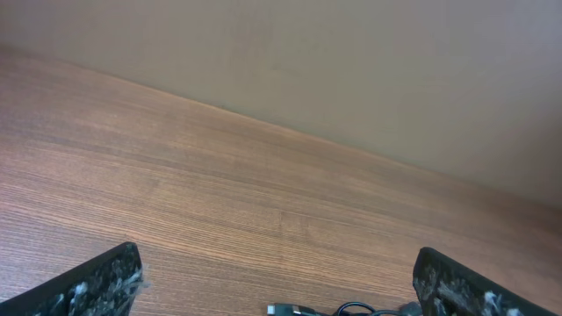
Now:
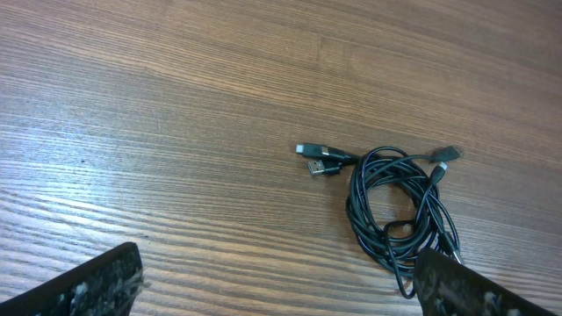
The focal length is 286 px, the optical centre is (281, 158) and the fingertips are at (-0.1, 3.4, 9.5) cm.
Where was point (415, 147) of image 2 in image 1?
[381, 304]
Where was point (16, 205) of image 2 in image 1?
out of view
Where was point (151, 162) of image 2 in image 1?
out of view
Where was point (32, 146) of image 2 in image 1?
out of view
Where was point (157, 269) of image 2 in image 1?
out of view
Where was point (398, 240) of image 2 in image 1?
out of view
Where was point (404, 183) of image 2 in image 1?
out of view
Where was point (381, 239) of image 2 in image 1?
out of view
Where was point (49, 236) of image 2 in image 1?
out of view
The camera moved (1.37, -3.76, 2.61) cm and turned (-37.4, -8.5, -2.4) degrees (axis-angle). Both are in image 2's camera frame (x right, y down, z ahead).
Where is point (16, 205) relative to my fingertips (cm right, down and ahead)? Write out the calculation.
Same point in image 1: out of view, so can't triangulate
Depth by eye ≈ 19.8 cm
Right of the camera ≈ -18.7 cm
Down from the camera ≈ 3.3 cm
Offset = (right, down, depth) - fingertips = (-18.7, 3.3, 19.8) - (-0.1, 3.4, 9.5) = (-18.6, -0.1, 10.3) cm
Between the fingers? no
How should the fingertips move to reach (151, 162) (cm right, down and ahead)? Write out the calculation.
Same point in image 1: out of view, so can't triangulate
Depth by eye ≈ 23.0 cm
Right of the camera = (x - centre x) * depth / focal length = (151 - 281) * 23.0 / 286 = -10.5 cm
Down from the camera = (y - centre y) * depth / focal length = (162 - 158) * 23.0 / 286 = 0.3 cm
Offset = (right, down, depth) - fingertips = (-10.5, 0.3, 23.0) - (-0.1, 3.4, 9.5) = (-10.4, -3.1, 13.5) cm
Between the fingers? no
